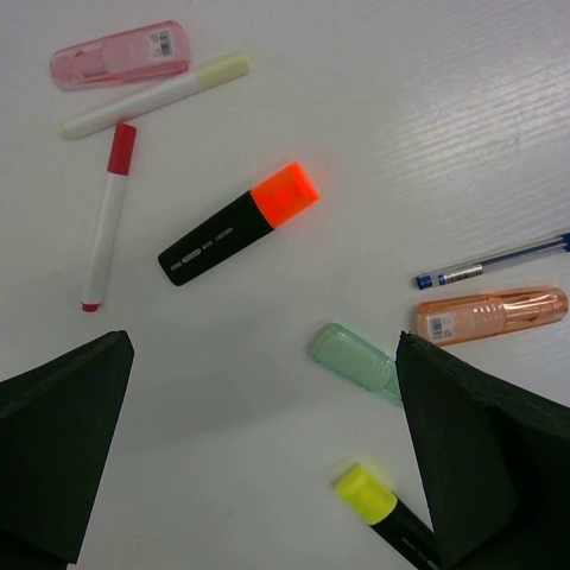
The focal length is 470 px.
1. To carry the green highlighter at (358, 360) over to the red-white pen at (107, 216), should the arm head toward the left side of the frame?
yes
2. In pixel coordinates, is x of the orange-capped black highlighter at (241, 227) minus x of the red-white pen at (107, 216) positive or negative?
positive
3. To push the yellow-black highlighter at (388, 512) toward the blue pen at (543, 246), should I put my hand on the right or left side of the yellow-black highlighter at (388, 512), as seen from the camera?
left
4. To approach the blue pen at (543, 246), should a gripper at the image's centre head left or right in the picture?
right
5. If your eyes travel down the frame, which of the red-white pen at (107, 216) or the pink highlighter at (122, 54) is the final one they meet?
the red-white pen
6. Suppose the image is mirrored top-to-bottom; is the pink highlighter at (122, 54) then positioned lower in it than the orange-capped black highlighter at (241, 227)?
yes
